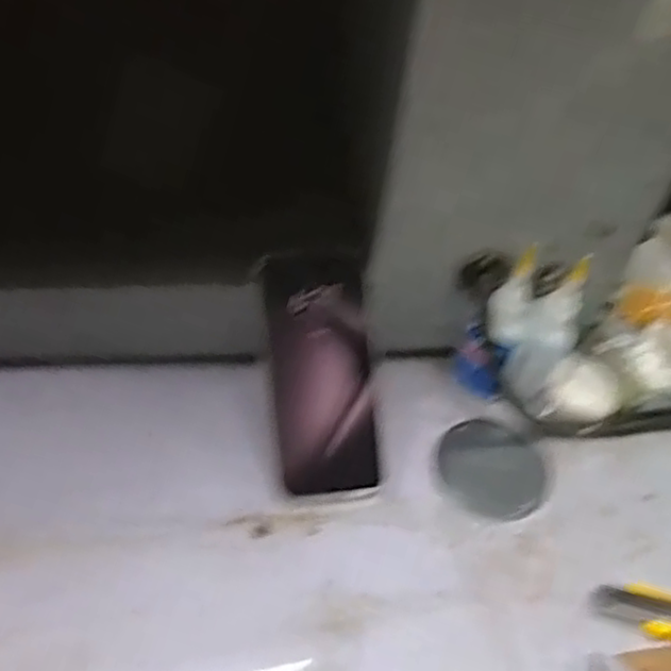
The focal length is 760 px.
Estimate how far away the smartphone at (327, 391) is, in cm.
51.6
